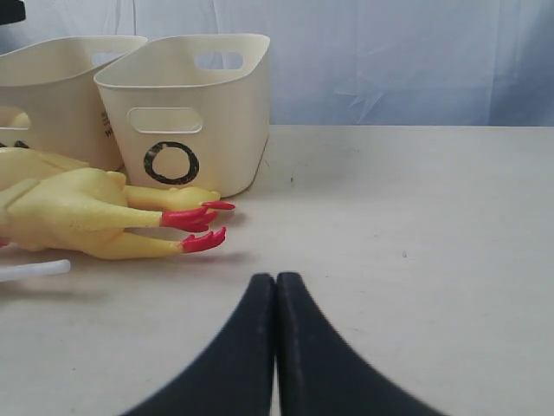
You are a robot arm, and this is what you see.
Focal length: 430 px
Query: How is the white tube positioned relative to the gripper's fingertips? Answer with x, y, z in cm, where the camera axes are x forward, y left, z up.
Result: (26.6, 22.8, -4.5)
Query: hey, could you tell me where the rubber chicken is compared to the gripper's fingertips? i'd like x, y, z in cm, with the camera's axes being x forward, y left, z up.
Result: (26.3, 18.7, 1.9)
